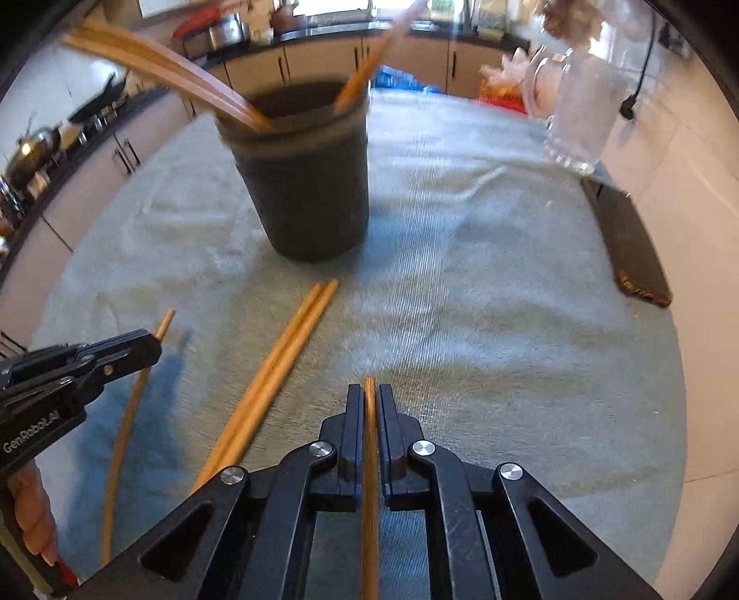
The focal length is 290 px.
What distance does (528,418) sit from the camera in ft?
0.42

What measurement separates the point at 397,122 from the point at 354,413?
1.065 feet

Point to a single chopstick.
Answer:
(127, 417)

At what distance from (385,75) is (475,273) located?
76.2 cm

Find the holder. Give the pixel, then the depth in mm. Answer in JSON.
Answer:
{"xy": [305, 185], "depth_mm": 126}

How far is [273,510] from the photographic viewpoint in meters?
0.05

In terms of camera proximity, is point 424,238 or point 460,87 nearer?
point 424,238

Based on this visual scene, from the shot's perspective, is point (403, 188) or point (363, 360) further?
point (403, 188)

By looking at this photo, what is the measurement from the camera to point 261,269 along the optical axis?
7.14 inches

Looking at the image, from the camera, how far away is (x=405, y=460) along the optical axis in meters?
0.08

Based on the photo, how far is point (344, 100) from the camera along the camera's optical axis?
10.0 cm

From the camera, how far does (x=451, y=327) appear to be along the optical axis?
0.15 m

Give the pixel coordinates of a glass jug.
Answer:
(582, 106)

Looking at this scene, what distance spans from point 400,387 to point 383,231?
0.11 metres

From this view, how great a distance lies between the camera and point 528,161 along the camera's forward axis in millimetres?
235

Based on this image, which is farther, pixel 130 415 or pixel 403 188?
pixel 403 188

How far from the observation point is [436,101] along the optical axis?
1.028 feet

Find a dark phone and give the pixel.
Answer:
(633, 245)

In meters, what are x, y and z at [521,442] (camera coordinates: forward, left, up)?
(0.122, -0.082, -0.064)

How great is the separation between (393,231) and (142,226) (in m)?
0.26

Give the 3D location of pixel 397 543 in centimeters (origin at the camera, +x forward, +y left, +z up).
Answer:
(10.3, -1.6, -10.7)
